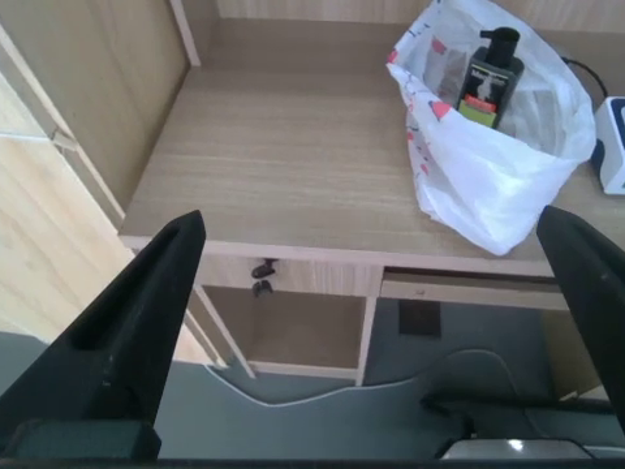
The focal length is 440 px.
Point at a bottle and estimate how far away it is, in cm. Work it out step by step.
Location: (495, 67)
Endpoints: (469, 65), (516, 84)
Apparent size = sqrt((516 - 469)^2 + (84 - 65)^2) = 51 px
True size: about 6.0 cm
Distance from the camera = focal length * true size / apparent size = 440 * 6.0 / 51 = 51.8 cm
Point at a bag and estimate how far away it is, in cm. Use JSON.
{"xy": [490, 175], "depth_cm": 42.0}
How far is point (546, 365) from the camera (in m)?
1.09
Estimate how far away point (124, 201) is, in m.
0.55
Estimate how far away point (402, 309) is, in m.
1.20
